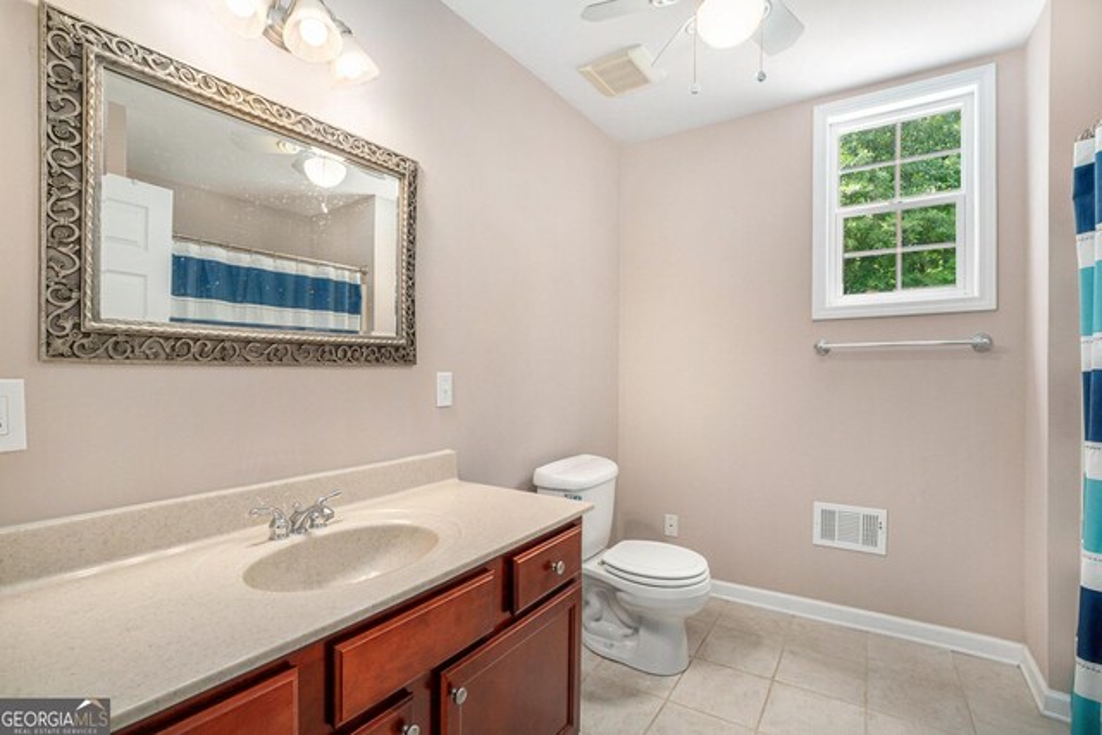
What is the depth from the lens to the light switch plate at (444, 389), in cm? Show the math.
Edges: (444, 371), (444, 408)
Real size across the view ≈ 13.2 cm
Size in pixels = 408 − 371 = 37 px
Focal length ≈ 520 px
Distance = focal length × real size ÷ size in pixels = 520 × 13.2 ÷ 37 = 185.5 cm
